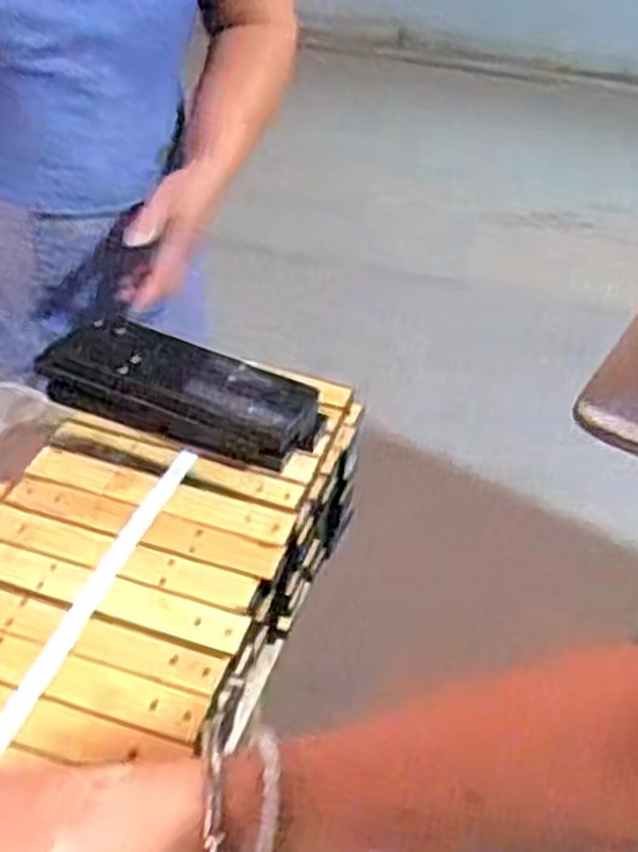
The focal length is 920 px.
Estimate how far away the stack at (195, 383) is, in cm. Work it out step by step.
Edge pixels: (47, 348), (318, 433)
Physical size ≈ 19.8 cm
Size in the image = √((318 - 47)² + (433 - 348)²) = 284 px
Distance from the camera = focal length · physical size / size in the image = 920 · 19.8 / 284 = 64.1 cm
